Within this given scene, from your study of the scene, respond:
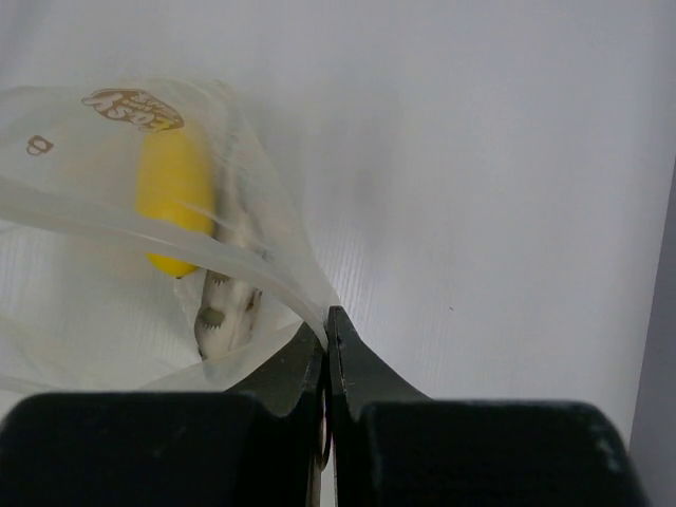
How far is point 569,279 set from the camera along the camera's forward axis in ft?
1.384

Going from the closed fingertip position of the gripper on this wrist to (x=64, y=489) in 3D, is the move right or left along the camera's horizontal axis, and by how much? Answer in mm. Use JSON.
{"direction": "left", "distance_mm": 16}

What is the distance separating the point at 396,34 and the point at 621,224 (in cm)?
30.5

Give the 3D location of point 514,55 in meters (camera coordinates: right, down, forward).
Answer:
(0.174, -0.198, 0.402)

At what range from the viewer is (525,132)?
40.6 centimetres

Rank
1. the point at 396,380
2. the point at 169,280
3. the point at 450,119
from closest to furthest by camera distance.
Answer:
the point at 396,380
the point at 169,280
the point at 450,119

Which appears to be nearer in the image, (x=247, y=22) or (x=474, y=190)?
(x=247, y=22)

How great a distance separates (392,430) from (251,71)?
0.372 m

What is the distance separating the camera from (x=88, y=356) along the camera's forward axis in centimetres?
33.1

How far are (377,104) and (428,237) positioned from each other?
0.428 ft

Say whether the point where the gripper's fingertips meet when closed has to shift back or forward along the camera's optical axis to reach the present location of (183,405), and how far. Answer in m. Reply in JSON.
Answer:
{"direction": "back", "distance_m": 0.116}

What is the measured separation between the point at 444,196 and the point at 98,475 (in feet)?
1.267

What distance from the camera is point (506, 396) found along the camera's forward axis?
0.410m

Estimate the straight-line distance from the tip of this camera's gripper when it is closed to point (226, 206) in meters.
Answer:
0.193

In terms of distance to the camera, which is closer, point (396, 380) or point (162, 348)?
point (396, 380)

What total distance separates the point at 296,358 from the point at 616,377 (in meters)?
0.472

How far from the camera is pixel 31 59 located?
1.041 ft

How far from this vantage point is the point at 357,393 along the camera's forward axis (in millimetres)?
75

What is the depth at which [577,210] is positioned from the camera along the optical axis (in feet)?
1.382

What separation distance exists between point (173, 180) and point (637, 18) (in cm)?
49.3

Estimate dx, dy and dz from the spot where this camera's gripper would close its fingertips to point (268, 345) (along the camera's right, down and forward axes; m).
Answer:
(-0.052, 0.052, 0.186)

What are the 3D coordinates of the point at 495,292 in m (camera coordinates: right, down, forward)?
(0.155, 0.034, 0.404)

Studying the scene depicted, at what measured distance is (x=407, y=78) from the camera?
380 mm

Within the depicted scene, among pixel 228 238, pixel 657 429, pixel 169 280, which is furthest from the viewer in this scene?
pixel 657 429

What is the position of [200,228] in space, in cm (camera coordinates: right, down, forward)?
(-9.8, -2.0, 29.4)

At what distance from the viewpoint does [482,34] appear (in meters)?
0.394

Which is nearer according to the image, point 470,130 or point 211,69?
point 211,69
